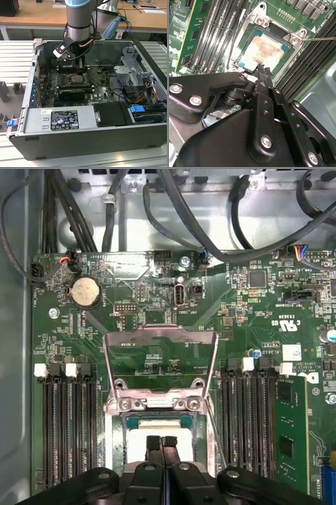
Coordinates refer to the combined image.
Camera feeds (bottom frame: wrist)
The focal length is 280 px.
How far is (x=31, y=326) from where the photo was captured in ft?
0.631

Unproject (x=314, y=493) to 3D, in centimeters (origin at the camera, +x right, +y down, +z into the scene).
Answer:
(10.1, 10.8, 19.7)

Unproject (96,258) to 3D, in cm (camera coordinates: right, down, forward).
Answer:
(-5.2, -5.7, 19.8)

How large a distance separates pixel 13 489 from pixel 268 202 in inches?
10.80

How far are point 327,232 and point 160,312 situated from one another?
0.143 meters

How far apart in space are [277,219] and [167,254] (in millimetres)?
95

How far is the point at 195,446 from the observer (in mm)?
191

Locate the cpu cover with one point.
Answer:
(159, 336)

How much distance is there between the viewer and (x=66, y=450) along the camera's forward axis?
0.185m

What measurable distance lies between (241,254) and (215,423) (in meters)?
0.117

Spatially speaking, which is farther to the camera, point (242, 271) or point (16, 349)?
point (242, 271)

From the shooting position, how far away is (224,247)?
0.218 metres

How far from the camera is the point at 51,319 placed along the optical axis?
19.3 cm

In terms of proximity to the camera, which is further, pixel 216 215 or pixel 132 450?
pixel 216 215

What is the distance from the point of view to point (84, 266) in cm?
19.8

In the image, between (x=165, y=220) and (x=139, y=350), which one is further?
(x=165, y=220)

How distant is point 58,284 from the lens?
0.195m

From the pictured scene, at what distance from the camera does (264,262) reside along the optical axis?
20.6cm
